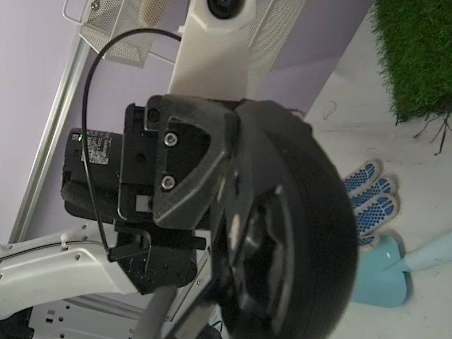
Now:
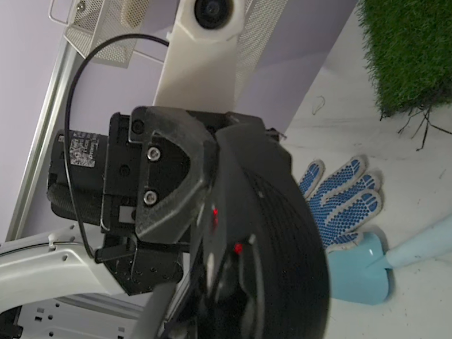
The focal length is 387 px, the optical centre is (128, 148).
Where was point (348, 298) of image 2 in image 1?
[364, 301]
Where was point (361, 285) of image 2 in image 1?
[378, 288]
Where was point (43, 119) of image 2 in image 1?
[52, 118]
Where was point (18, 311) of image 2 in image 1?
[29, 312]
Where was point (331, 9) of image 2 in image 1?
[341, 16]
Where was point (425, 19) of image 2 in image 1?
[443, 26]
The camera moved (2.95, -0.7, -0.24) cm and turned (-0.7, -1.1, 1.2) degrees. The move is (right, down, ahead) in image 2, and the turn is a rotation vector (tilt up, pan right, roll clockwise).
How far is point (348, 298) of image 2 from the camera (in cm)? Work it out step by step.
Same point in image 1: (364, 301)
Lens distortion: small, but non-square pixels can throw off triangulation
Depth ≈ 42.5 cm
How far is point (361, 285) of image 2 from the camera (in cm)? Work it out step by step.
Same point in image 1: (378, 288)
Lens distortion: small, but non-square pixels can throw off triangulation
Depth ≈ 41.3 cm
